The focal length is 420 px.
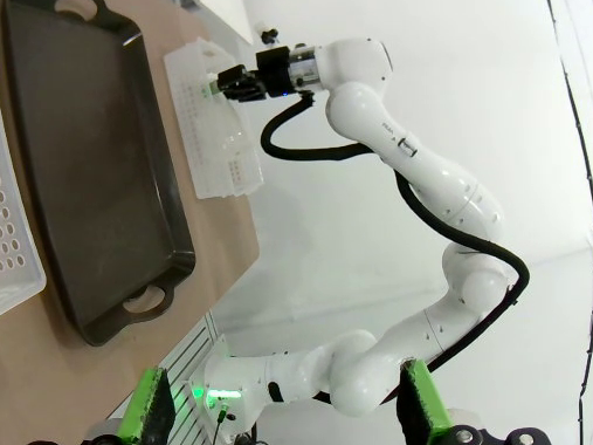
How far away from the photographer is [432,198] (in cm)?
68.8

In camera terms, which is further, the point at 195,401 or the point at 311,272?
the point at 311,272

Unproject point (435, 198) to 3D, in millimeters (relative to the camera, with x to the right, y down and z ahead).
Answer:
(233, -42, 686)

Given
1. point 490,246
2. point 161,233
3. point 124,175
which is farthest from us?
point 490,246

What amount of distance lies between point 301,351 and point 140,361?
0.54 m

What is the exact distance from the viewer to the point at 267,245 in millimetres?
1836

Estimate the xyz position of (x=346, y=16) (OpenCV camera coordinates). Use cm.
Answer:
(20.3, -80.0, 151.8)

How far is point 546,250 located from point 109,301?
5.793 feet

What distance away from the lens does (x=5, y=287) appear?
0.26m

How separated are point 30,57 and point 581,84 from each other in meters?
1.90

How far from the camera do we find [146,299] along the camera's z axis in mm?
505

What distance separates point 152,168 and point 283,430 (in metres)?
1.72

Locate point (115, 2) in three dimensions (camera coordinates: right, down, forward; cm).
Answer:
(-27.1, -34.2, 55.0)

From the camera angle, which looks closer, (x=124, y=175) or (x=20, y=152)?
(x=20, y=152)

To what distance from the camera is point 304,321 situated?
1916 mm

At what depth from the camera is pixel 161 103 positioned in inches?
25.90

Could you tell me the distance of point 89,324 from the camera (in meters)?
0.39

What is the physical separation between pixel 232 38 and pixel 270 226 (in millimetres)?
797

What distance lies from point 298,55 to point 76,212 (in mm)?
489

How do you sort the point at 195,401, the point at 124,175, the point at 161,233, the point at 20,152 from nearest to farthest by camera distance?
the point at 20,152 < the point at 124,175 < the point at 161,233 < the point at 195,401

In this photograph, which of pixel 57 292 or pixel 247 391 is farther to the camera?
pixel 247 391

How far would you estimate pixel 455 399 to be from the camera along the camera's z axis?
1816 millimetres

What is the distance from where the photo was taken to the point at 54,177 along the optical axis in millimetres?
381
